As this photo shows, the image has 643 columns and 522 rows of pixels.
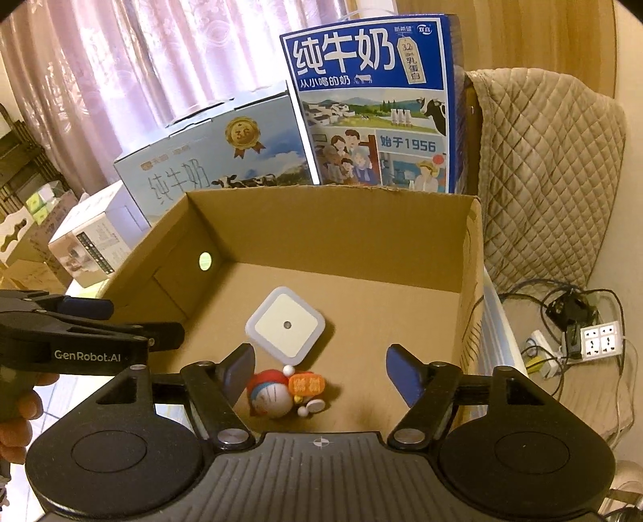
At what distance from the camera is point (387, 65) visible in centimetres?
28.1

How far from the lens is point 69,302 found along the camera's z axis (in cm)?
17.9

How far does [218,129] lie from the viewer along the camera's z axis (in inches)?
13.50

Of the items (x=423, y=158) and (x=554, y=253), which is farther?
(x=554, y=253)

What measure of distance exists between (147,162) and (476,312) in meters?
0.431

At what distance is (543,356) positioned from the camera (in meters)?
0.487

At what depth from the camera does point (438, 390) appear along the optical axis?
0.077 meters

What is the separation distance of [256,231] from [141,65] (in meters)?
1.251

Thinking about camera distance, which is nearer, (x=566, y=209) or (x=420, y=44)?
(x=420, y=44)

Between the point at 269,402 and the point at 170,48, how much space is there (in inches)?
55.06

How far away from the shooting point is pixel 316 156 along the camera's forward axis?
17.60 inches

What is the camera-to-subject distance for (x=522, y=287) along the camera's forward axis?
0.619m

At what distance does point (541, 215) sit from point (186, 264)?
639mm

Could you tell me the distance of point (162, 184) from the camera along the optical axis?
0.384 metres

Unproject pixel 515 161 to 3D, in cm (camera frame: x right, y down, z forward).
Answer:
(33.3, -20.0, 40.9)

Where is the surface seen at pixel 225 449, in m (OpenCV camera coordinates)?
(-0.020, 0.036, 0.053)

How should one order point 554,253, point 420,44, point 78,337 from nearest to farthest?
1. point 78,337
2. point 420,44
3. point 554,253

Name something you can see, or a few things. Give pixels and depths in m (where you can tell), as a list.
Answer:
- cardboard box (470, 281)
- power strip (598, 339)
- night light (285, 325): 0.293 m
